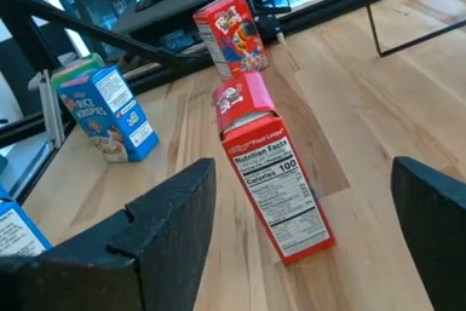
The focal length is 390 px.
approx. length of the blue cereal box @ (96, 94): 129 millimeters
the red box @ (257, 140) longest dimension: 139 millimeters
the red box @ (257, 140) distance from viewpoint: 235 millimeters
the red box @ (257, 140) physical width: 39 millimeters
